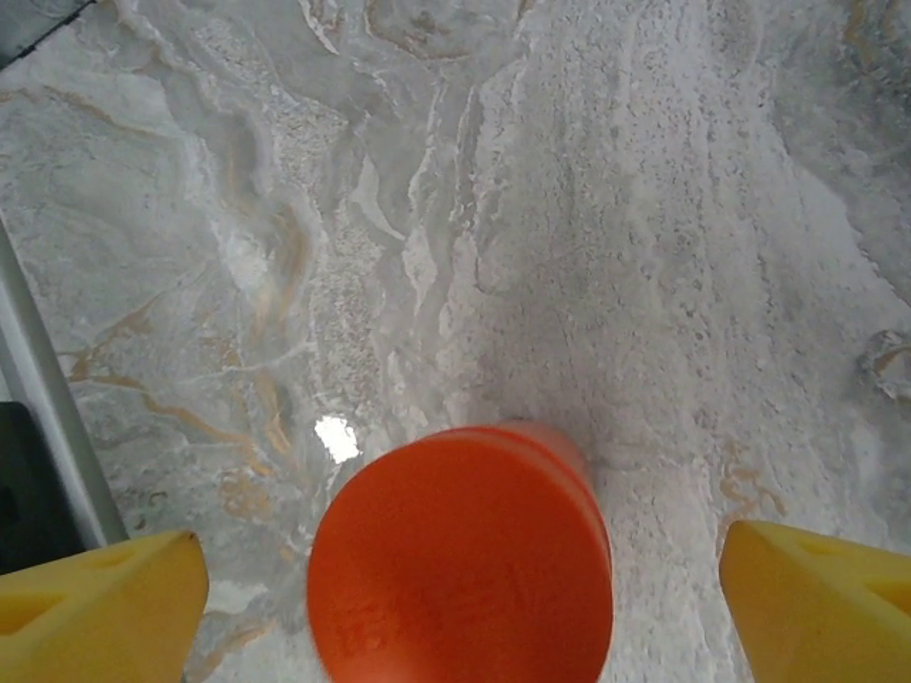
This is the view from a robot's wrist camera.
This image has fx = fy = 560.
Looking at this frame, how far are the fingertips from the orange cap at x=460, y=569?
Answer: 0.7 centimeters
